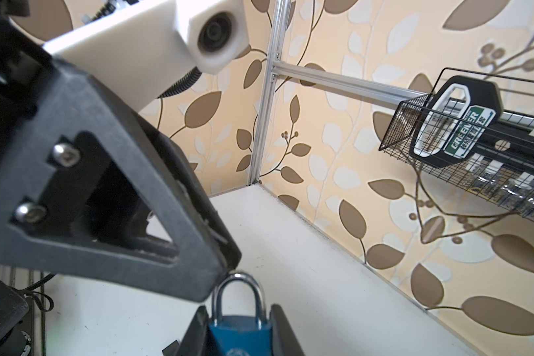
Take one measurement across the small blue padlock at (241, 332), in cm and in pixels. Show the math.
Real span ≈ 2.0 cm
Edge pixels: (209, 332), (271, 332)
Span in the image = 271 - 209 = 62 px
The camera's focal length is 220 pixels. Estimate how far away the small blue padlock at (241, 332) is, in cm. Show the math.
Distance = focal length × real span / span in the image = 220 × 2.0 / 62 = 7.1 cm
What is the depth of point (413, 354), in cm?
45.0
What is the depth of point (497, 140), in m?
0.313
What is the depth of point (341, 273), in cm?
59.9
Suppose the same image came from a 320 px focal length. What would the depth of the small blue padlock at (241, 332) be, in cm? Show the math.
Distance = focal length × real span / span in the image = 320 × 2.0 / 62 = 10.3 cm
